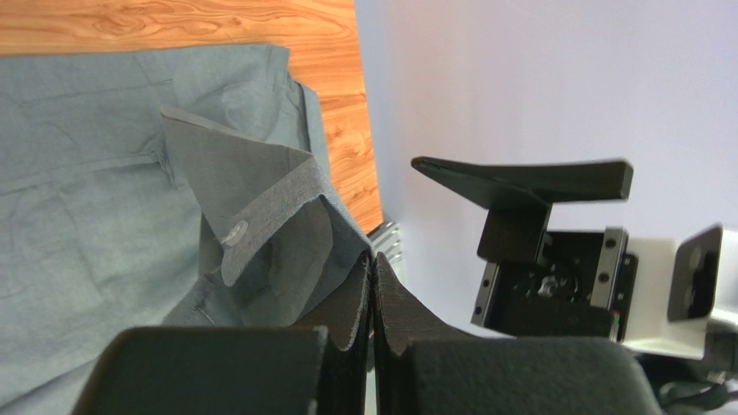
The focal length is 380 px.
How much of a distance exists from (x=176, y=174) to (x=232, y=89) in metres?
0.116

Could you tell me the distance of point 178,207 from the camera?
402 mm

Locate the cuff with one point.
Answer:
(260, 216)

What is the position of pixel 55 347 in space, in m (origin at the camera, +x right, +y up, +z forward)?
(-0.275, -0.118, 0.318)

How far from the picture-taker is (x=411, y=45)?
0.636 meters

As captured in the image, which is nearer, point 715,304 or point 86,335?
point 715,304

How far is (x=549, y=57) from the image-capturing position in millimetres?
548

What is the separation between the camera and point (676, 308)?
17.7 centimetres

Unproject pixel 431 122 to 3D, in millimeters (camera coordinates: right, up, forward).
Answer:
(102, 158, 669)

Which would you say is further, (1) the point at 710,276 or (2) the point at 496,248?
(2) the point at 496,248

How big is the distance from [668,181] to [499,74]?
0.944ft

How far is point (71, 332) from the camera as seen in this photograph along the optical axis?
327 mm

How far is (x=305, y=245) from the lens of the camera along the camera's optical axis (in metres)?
0.166

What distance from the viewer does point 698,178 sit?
508mm

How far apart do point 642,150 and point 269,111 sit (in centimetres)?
52.2

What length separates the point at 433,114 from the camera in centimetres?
66.2

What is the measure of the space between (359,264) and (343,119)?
552mm

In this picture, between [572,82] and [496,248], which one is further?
[572,82]
